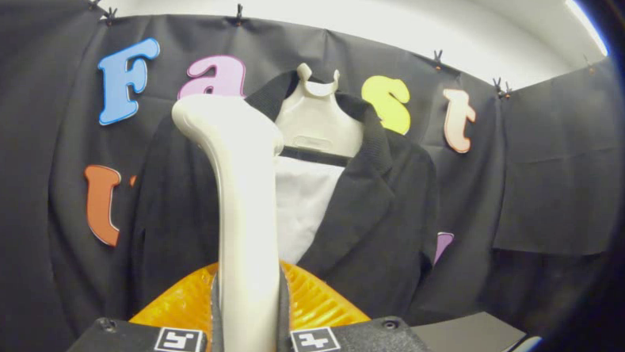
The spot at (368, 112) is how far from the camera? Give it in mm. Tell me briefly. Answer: The spot at (368, 112) has a depth from the camera of 312 millimeters.
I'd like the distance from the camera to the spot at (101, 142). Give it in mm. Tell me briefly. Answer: The estimated depth of the spot at (101, 142) from the camera is 593 millimeters.
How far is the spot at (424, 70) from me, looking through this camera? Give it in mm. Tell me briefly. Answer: From the lens, the spot at (424, 70) is about 882 millimeters away.
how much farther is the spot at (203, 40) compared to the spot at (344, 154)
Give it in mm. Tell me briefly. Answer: Depth-wise, the spot at (203, 40) exceeds the spot at (344, 154) by 421 millimeters.
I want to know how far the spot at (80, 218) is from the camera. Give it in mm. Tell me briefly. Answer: The camera is separated from the spot at (80, 218) by 558 millimeters.
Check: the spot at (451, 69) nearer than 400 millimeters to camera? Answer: No
